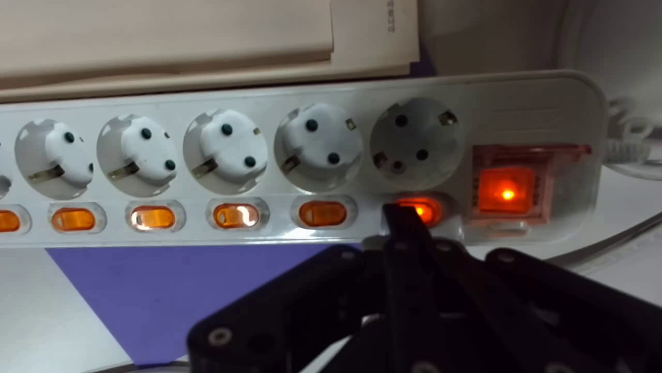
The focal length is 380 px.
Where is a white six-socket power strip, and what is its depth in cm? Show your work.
Location: (109, 156)
Edges: (298, 86), (306, 241)
Size in pixels = sqrt((306 - 298)^2 + (241 - 86)^2) = 155 px
Real size ≈ 7.5 cm
Depth = focal length * real size / size in pixels = 380 * 7.5 / 155 = 18.4 cm
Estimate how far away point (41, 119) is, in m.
0.18
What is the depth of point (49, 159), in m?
0.20
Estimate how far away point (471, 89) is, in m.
0.16
